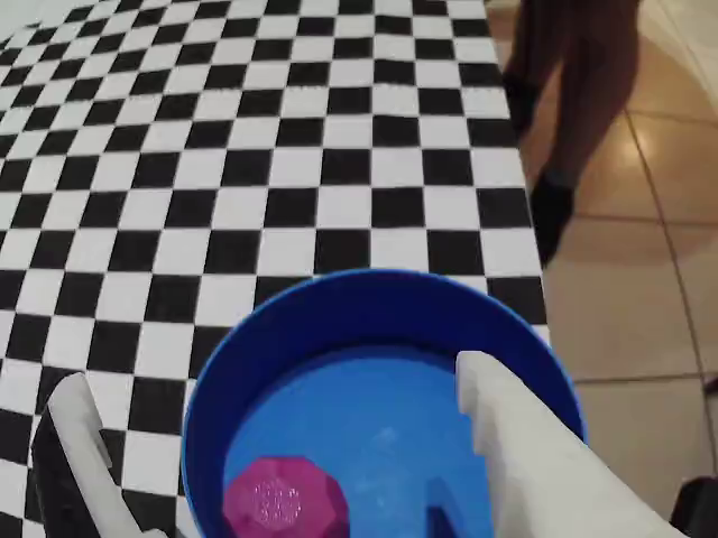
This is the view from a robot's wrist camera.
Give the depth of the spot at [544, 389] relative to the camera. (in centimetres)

Approximately 16.3cm.

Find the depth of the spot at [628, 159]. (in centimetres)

The depth is 99.1cm.

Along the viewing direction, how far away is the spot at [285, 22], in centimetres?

Depth: 30.3cm.

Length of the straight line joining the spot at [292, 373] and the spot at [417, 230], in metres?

Straight line: 0.074m.

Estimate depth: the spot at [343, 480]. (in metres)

About 0.175m from the camera.

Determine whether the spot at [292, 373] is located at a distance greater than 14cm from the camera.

yes

